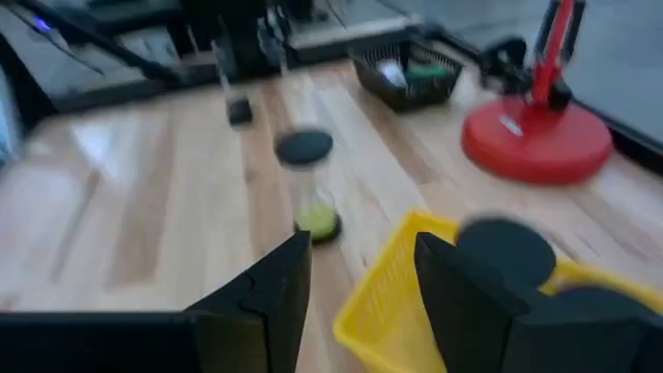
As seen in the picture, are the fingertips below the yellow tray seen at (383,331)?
nope

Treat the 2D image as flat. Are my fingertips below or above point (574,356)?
above

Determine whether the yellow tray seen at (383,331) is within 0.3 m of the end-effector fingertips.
yep

